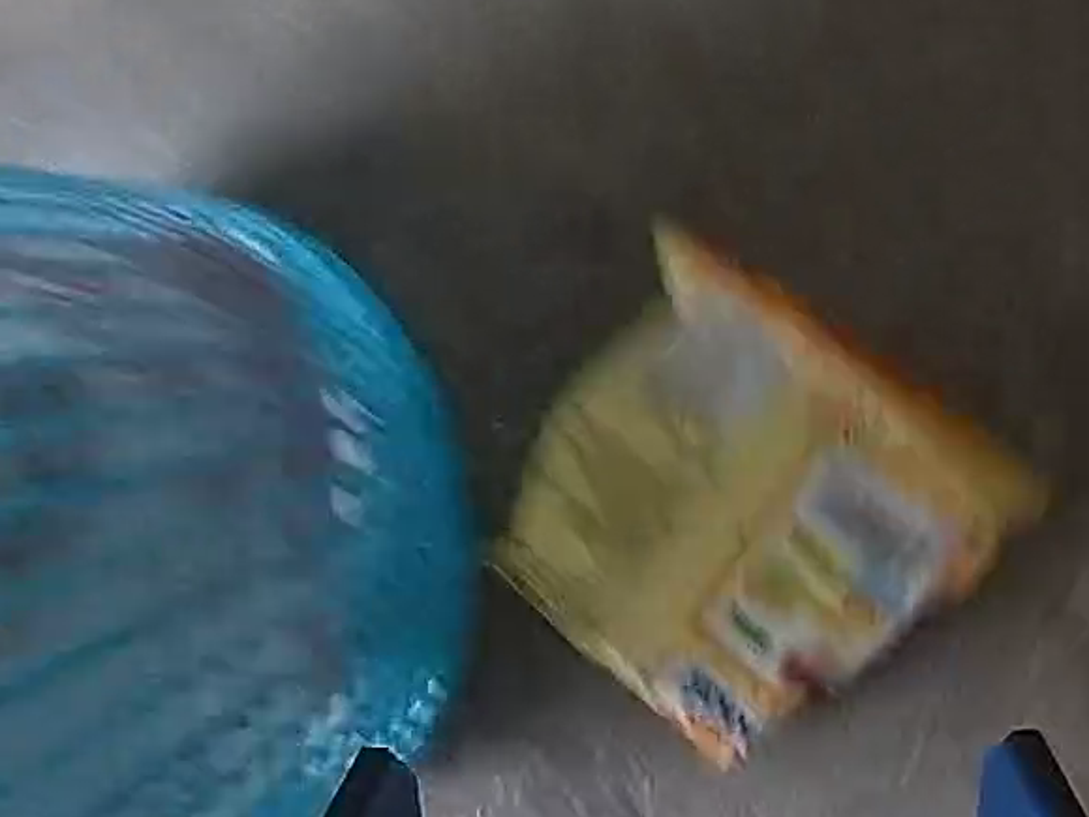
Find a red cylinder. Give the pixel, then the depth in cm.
No red cylinder visible.
